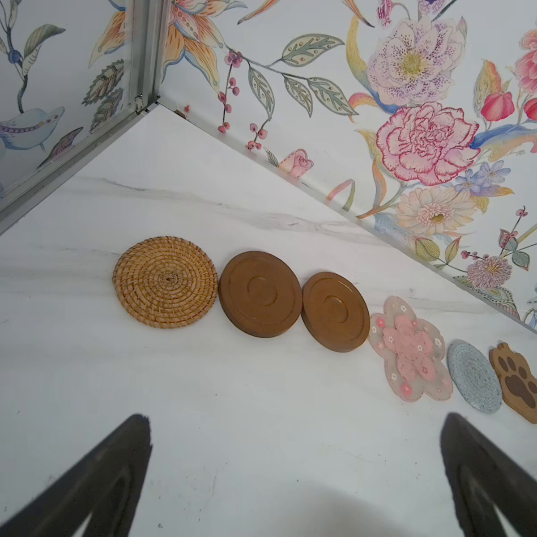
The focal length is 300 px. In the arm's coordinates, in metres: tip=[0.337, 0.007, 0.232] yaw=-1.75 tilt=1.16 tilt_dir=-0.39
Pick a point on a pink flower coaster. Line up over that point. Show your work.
Pink flower coaster: pixel (406, 338)
Going straight down, the gripper lands at: (178, 482)
Offset right in the image ≈ 0.298 m
Offset up in the image ≈ 0.174 m
Image right, in the arm's axes = (cos(yaw), sin(yaw)) = (cos(-1.75), sin(-1.75)) = (-0.178, -0.984)
Image up, in the arm's axes = (-sin(yaw), cos(yaw)) = (0.984, -0.178)
Move = offset right × image right + offset up × image up = 0.298 × (-0.178, -0.984) + 0.174 × (0.984, -0.178) = (0.118, -0.324) m
Target = tip + move = (0.337, 0.007) + (0.118, -0.324) = (0.455, -0.317) m
Length of the move = √(0.118² + (-0.324)²) = 0.345 m
Lined up before moving (within 0.02 m)? 0.345 ≥ 0.02, so no
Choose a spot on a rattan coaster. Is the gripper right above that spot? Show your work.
Rattan coaster: pixel (164, 276)
Going straight down, the gripper lands at: (178, 482)
Offset right in the image ≈ -0.054 m
Offset up in the image ≈ 0.175 m
Image right, in the arm's axes = (cos(yaw), sin(yaw)) = (cos(-1.75), sin(-1.75)) = (-0.178, -0.984)
Image up, in the arm's axes = (-sin(yaw), cos(yaw)) = (0.984, -0.178)
Move = offset right × image right + offset up × image up = -0.054 × (-0.178, -0.984) + 0.175 × (0.984, -0.178) = (0.182, 0.022) m
Target = tip + move = (0.337, 0.007) + (0.182, 0.022) = (0.519, 0.029) m
Length of the move = √(0.182² + 0.022²) = 0.183 m
Lined up (within 0.02 m)? 0.183 ≥ 0.02, so no
